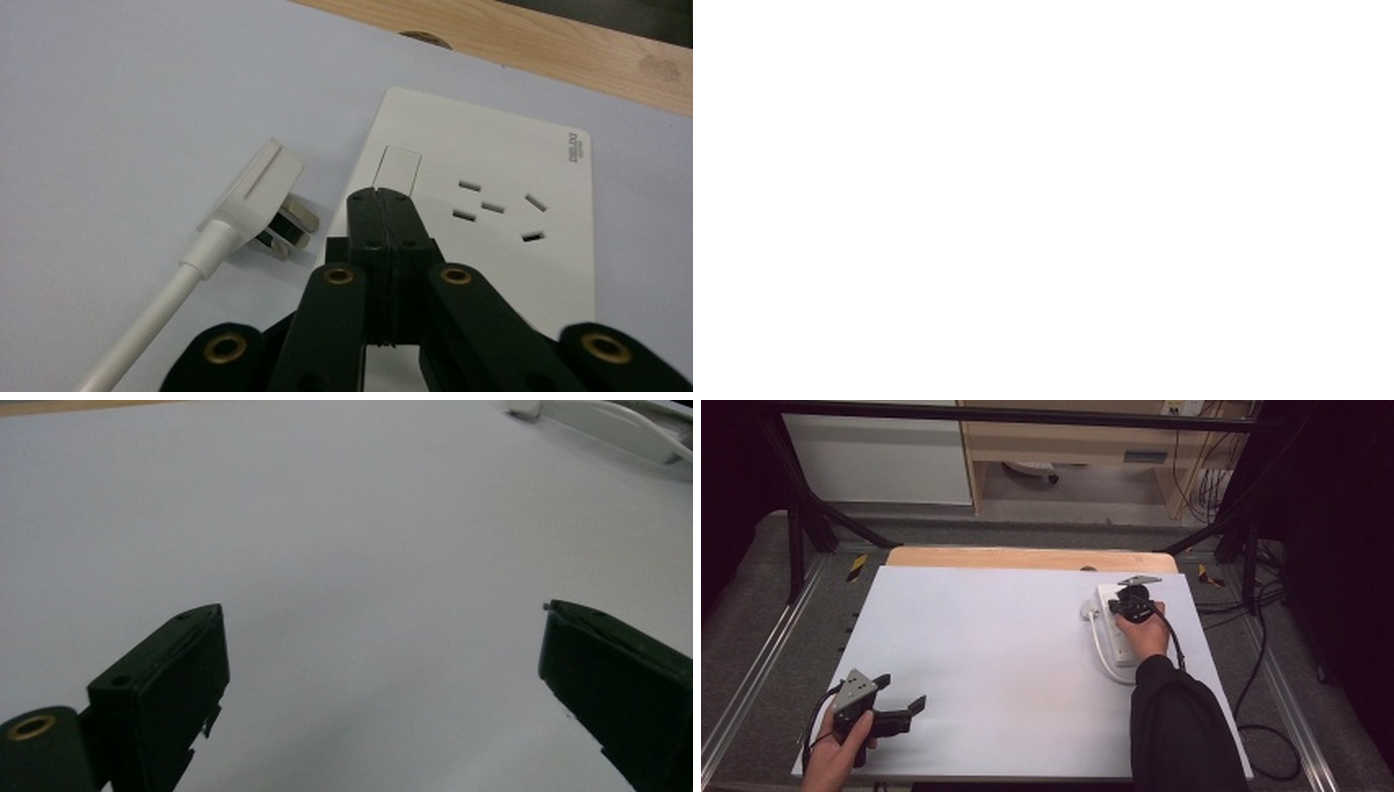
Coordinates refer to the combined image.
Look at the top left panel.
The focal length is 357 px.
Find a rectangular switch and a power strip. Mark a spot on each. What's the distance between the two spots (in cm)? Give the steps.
Rectangular switch: pixel (400, 169), depth ≈ 13.1 cm
Power strip: pixel (483, 136), depth ≈ 14.0 cm
Offset across the image ≈ 3.6 cm
Depth offset = 14.0 − 13.1 = 0.9 cm
Distance = √(offset across the image² + depth offset²) = √(3.6² + 0.9²) = 3.7 cm
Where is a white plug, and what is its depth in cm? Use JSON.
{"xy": [255, 194], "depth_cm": 11.3}
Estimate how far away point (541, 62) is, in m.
0.230
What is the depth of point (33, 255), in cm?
14.0
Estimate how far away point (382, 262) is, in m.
0.076
